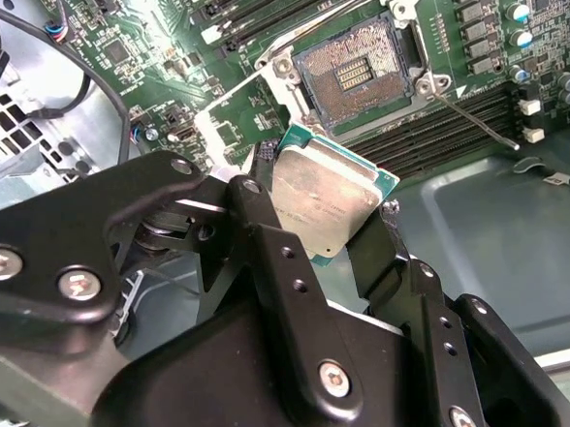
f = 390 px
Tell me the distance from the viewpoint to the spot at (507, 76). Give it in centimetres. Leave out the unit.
22.5
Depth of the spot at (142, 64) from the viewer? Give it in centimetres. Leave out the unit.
22.9
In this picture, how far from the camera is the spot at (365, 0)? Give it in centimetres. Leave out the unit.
20.3
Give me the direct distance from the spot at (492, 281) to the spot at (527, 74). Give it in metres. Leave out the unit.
0.125
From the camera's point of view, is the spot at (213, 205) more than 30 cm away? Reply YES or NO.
NO
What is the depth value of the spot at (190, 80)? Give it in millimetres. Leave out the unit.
234
